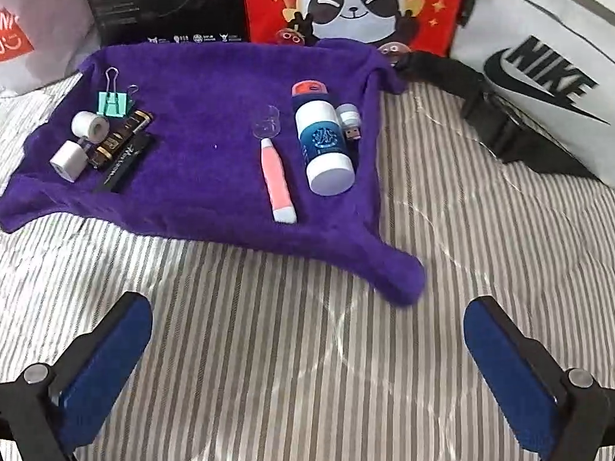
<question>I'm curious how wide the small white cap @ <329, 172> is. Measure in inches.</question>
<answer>1.4 in.</answer>
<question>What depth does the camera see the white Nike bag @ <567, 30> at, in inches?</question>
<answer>9.9 in.</answer>
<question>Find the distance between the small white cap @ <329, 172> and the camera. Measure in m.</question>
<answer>0.270 m.</answer>
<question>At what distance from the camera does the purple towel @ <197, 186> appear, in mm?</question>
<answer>302 mm.</answer>
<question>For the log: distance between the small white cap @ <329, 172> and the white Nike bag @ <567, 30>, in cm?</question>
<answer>26.2 cm.</answer>
